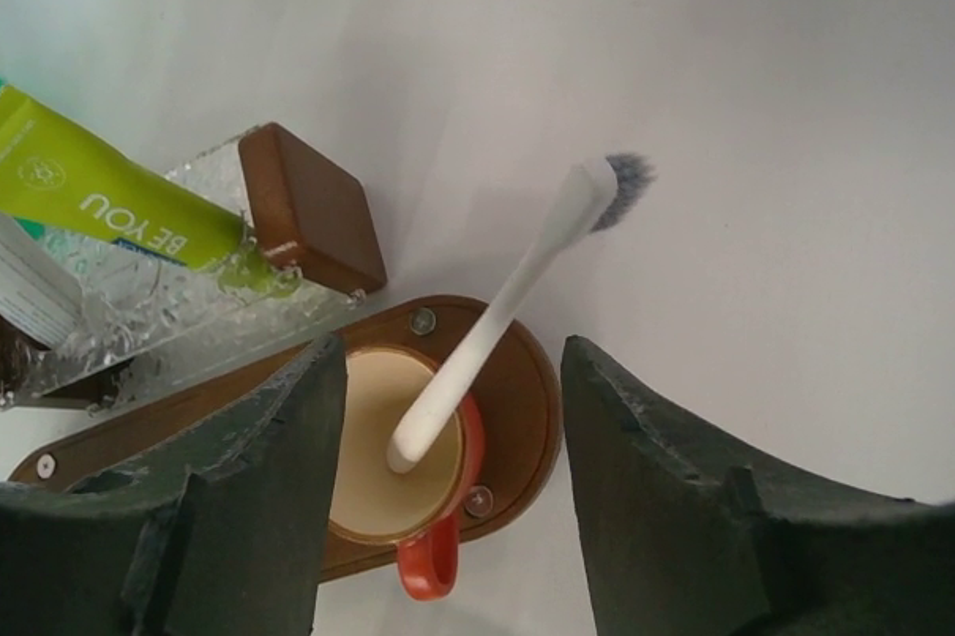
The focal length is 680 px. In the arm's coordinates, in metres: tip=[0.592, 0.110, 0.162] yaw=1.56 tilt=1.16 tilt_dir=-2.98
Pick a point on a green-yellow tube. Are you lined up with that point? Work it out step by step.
Green-yellow tube: pixel (26, 163)
Going straight down, the gripper lands at: (583, 389)
Gap right in the image ≈ -0.151 m
Gap up in the image ≈ 0.066 m
Image right, in the arm's axes = (cos(yaw), sin(yaw)) = (cos(1.56), sin(1.56)) = (0.011, 1.000)
Image up, in the arm's axes = (-sin(yaw), cos(yaw)) = (-1.000, 0.011)
Move = gap right · image right + gap up · image up = -0.151 · (0.011, 1.000) + 0.066 · (-1.000, 0.011) = (-0.068, -0.150) m
Goal = tip + move = (0.592, 0.110) + (-0.068, -0.150) = (0.524, -0.040) m
Length of the move = √((-0.068)² + (-0.150)²) = 0.165 m
Lined up (within 0.02 m)? 0.165 ≥ 0.02, so no
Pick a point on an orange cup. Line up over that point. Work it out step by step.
Orange cup: pixel (393, 510)
Going straight down, the gripper lands at: (583, 389)
Gap right in the image ≈ -0.050 m
Gap up in the image ≈ -0.044 m
Image right, in the arm's axes = (cos(yaw), sin(yaw)) = (cos(1.56), sin(1.56)) = (0.011, 1.000)
Image up, in the arm's axes = (-sin(yaw), cos(yaw)) = (-1.000, 0.011)
Move = gap right · image right + gap up · image up = -0.050 · (0.011, 1.000) + (-0.044) · (-1.000, 0.011) = (0.043, -0.050) m
Goal = tip + move = (0.592, 0.110) + (0.043, -0.050) = (0.635, 0.060) m
Length of the move = √(0.043² + (-0.050)²) = 0.066 m
Lined up before moving (within 0.02 m)? 0.066 ≥ 0.02, so no
